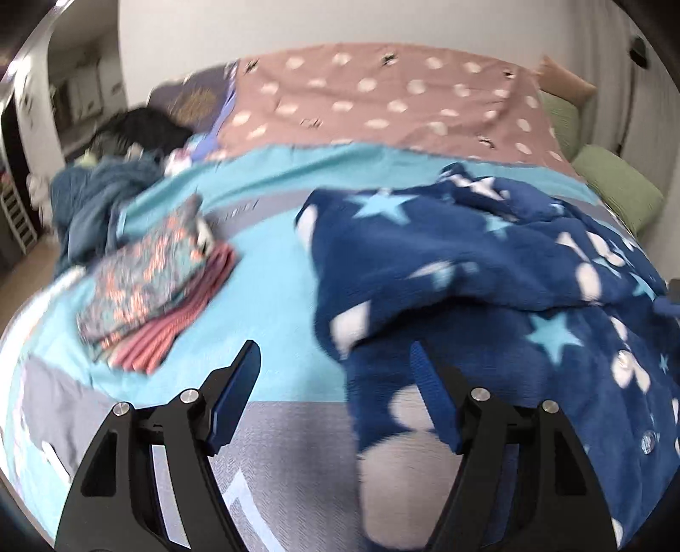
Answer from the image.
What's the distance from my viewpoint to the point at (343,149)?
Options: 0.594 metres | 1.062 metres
0.594 metres
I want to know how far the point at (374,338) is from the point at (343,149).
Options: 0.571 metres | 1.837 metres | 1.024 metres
0.571 metres
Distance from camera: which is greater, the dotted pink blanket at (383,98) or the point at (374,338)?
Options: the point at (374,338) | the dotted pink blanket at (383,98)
the dotted pink blanket at (383,98)
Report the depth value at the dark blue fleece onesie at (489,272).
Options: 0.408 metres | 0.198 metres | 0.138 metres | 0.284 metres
0.138 metres
